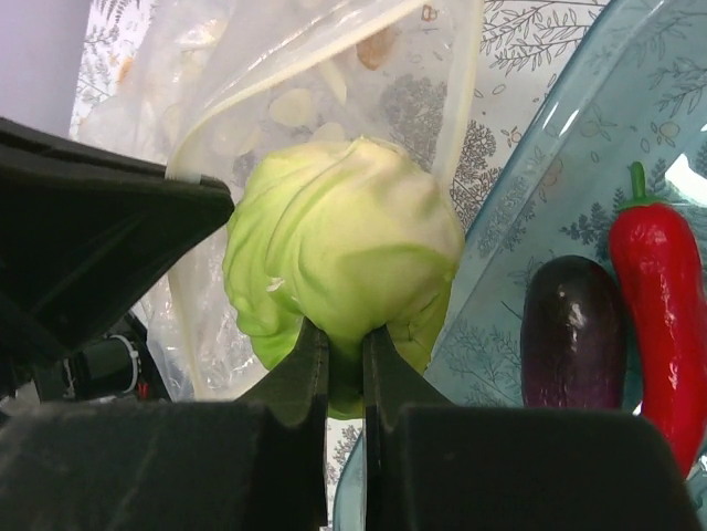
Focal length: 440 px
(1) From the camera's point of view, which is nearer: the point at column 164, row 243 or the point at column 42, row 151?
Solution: the point at column 42, row 151
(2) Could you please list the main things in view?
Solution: A cabbage, a clear plastic bag, a red pepper, a dark purple eggplant, a bluish see-through tray, a patterned tablecloth and black gripper parts are in view.
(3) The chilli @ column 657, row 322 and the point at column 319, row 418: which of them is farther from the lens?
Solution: the chilli @ column 657, row 322
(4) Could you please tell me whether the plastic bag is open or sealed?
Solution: It is open.
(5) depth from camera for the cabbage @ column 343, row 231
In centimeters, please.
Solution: about 11.8 cm
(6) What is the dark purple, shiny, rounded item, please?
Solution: It looks like an eggplant.
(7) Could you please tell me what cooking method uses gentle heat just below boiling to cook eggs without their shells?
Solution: Poaching.
